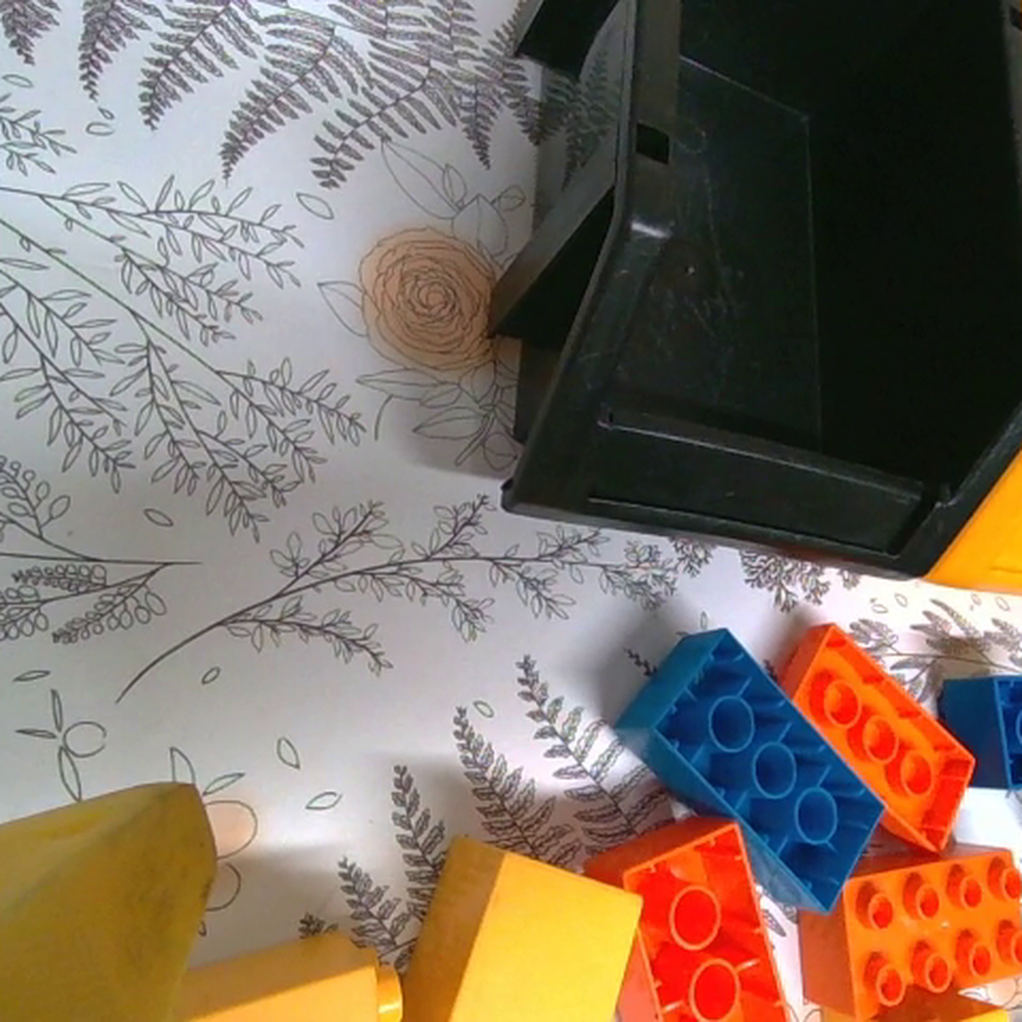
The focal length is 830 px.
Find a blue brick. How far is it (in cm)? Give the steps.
Location: (718, 733)
Edges: (659, 669), (853, 870)
Size in pixels = sqrt((853 - 659)^2 + (870 - 669)^2) = 279 px
Real size: about 6.7 cm
Distance = focal length * real size / size in pixels = 830 * 6.7 / 279 = 19.9 cm
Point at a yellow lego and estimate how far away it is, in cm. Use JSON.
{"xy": [524, 942], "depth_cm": 15.1}
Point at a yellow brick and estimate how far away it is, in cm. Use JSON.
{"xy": [322, 978], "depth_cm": 13.6}
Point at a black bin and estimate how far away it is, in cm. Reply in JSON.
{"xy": [780, 299], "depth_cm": 26.3}
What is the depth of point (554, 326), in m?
0.196
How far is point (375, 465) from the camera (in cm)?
19.2
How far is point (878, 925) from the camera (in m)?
0.202
